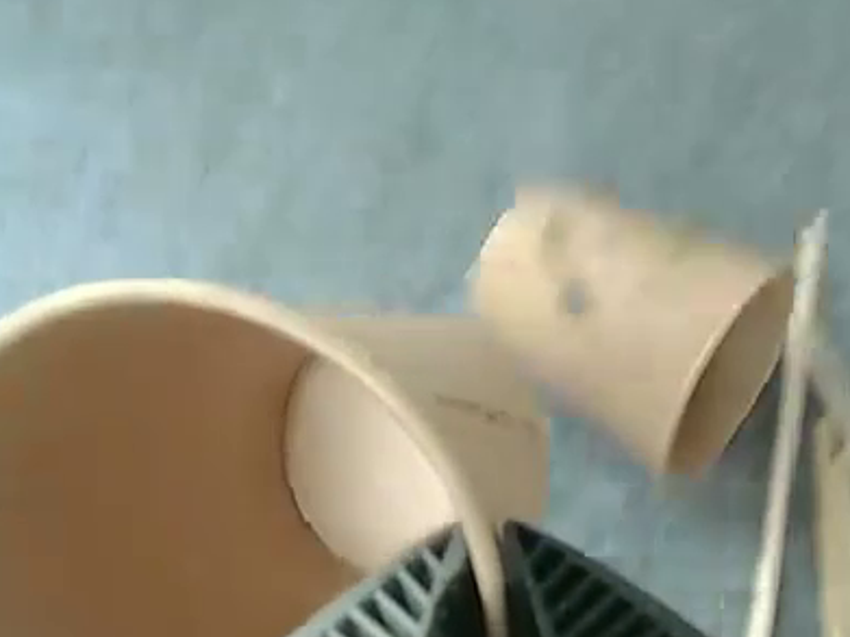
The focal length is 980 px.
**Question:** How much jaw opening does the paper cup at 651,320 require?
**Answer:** 60 millimeters

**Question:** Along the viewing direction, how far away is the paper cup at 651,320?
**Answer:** 265 millimeters

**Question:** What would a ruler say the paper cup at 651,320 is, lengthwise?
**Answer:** 97 millimeters

